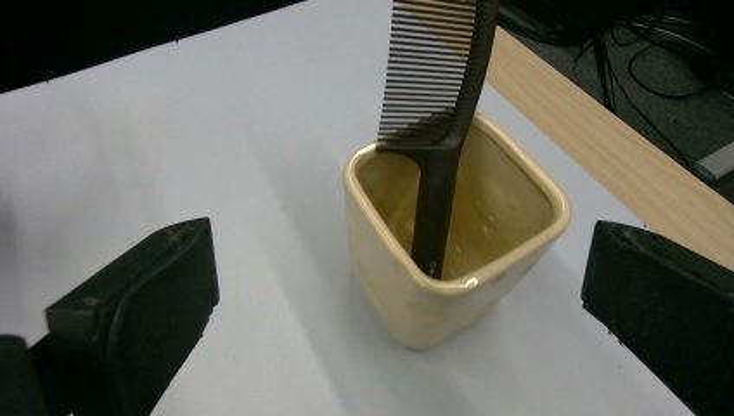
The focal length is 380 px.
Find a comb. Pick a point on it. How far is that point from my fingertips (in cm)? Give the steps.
Where the fingertips would meet: pixel (396, 229), depth ≈ 11.2 cm
Comb: pixel (454, 44), depth ≈ 17.1 cm
Ahead = object depth - fingertip depth = 17.1 - 11.2 = 5.9 cm
Right of the fingertips ≈ 3.1 cm
Down from the fingertips ≈ -8.1 cm
Distance = √(ahead² + right² + down²) = √(5.9² + 3.1² + (-8.1)²) = 10.5 cm
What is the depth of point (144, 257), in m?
0.067
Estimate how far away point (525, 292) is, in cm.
25.3
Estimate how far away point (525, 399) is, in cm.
21.9
